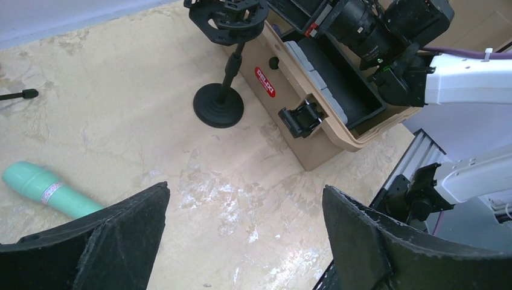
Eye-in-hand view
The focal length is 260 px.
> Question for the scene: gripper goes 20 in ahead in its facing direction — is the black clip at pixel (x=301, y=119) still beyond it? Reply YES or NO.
NO
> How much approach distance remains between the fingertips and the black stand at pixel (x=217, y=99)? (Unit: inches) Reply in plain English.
The forward distance from the fingertips along the approach axis to the black stand at pixel (x=217, y=99) is 14.2 in.
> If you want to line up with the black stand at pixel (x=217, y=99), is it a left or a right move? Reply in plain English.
Relative to the end effector, the black stand at pixel (x=217, y=99) falls on the left.
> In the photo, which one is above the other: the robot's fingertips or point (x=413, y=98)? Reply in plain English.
In the photo, point (x=413, y=98) is above the robot's fingertips.
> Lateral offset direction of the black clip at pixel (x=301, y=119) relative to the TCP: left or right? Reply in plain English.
The black clip at pixel (x=301, y=119) lies to the gripper's right.
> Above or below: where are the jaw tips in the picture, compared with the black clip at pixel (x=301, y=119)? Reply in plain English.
The jaw tips appear below the black clip at pixel (x=301, y=119) in the picture.
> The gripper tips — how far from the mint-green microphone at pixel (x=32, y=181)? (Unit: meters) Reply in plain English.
Measured from the fingertips, the mint-green microphone at pixel (x=32, y=181) is 0.379 m away.
